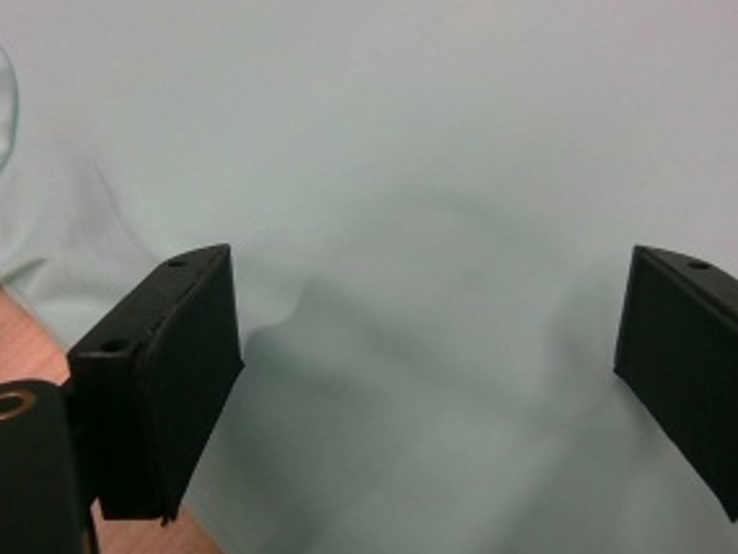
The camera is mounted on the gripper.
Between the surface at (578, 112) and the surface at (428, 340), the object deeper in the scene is the surface at (578, 112).
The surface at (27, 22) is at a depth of 149 mm.
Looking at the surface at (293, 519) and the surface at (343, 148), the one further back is the surface at (343, 148).
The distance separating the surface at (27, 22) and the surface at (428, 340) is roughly 137 mm.
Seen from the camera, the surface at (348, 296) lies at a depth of 105 mm.
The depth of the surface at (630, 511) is 82 mm.
